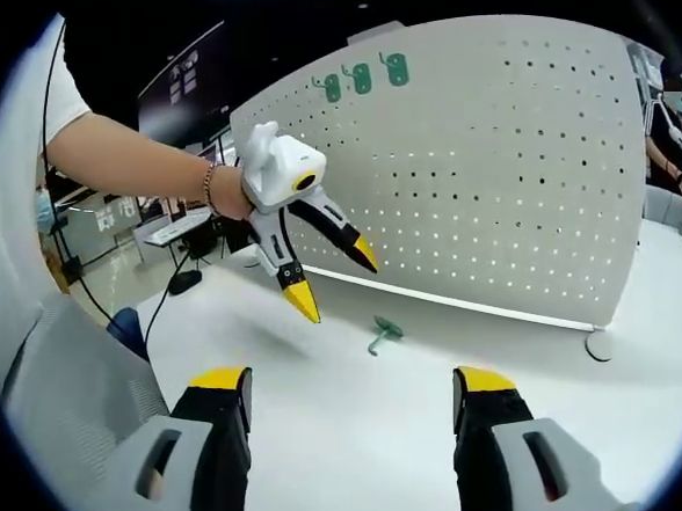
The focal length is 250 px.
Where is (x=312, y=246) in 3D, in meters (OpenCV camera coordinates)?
(-0.053, -0.017, 0.460)

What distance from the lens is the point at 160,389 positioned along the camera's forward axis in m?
0.229

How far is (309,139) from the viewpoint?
35.7 cm

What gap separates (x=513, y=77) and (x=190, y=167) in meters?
0.373

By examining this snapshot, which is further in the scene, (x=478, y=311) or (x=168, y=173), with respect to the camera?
(x=478, y=311)

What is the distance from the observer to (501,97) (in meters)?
0.173

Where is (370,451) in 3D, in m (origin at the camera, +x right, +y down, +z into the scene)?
(0.023, 0.164, 0.156)

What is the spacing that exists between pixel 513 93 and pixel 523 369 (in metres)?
0.290

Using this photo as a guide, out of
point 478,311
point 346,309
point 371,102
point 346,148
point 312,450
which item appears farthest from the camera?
point 346,309

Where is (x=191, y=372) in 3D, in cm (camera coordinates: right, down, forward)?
(-20.4, 15.9, 26.2)

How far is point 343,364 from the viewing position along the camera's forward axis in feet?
0.851

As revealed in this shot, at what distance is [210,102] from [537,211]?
32.47 inches

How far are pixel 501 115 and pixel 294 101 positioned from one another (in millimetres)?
310

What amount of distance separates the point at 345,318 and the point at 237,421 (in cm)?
27.4

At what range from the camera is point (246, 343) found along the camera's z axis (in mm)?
314

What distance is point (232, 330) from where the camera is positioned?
1.131 ft

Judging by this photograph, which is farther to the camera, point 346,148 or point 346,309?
point 346,309

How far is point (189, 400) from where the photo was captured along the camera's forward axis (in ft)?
0.227

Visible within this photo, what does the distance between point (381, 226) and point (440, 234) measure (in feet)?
0.287

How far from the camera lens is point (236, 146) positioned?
498mm

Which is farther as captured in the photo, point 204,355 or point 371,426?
point 204,355

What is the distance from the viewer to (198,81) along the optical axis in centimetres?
54.2

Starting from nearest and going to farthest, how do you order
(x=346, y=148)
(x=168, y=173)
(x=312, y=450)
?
(x=312, y=450) < (x=168, y=173) < (x=346, y=148)
